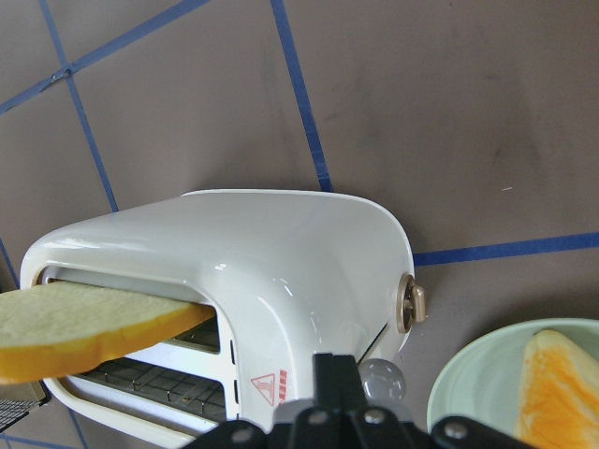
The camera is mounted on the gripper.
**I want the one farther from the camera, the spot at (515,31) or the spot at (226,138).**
spot at (226,138)

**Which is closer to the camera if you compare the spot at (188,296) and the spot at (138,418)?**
spot at (188,296)

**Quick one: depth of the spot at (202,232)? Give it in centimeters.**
22.5

